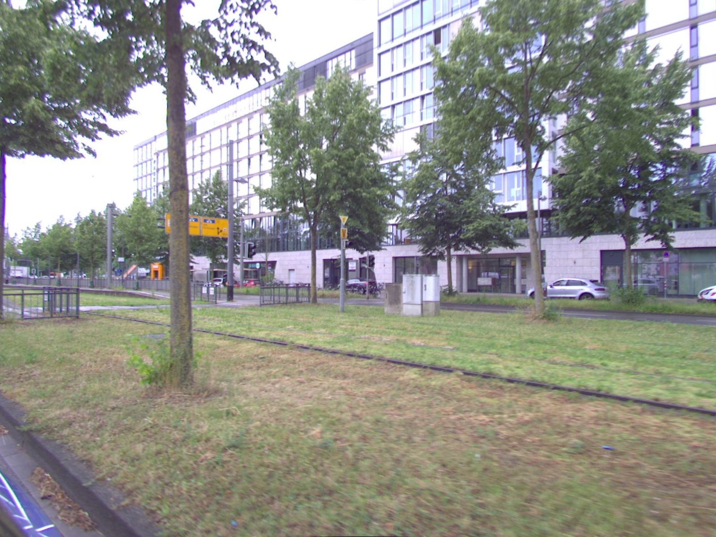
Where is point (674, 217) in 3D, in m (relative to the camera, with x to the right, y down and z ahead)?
(14.77, -2.32, 20.64)

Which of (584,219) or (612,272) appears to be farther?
(612,272)

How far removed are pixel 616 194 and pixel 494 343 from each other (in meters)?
17.6

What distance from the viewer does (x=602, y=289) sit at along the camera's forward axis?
24.6 m

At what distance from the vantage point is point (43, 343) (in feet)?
29.0

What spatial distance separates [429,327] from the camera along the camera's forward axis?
11.6 metres

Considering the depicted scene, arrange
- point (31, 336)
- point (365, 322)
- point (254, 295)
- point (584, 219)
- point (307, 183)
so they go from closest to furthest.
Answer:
point (31, 336) < point (365, 322) < point (307, 183) < point (584, 219) < point (254, 295)

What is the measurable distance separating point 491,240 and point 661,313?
9852 mm

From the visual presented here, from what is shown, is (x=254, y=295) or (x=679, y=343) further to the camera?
(x=254, y=295)

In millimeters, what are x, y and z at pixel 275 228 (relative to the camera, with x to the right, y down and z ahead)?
(-11672, -5484, 63731)

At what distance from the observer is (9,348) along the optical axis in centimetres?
815

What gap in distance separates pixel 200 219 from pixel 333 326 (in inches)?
1324

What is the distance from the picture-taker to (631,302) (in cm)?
2163

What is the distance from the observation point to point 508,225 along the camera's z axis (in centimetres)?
2650

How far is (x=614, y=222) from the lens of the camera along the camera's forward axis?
22586 mm

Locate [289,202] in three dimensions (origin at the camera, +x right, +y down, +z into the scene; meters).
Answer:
(-3.22, -3.00, 21.03)

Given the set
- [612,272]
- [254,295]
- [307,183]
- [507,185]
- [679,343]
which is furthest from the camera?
[254,295]

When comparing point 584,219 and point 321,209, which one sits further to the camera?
point 584,219

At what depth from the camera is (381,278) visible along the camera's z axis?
162 feet

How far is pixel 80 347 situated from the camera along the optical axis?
8283 millimetres

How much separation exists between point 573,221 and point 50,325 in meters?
23.9

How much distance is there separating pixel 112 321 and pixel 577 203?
2145 cm

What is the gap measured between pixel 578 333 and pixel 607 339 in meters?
1.14
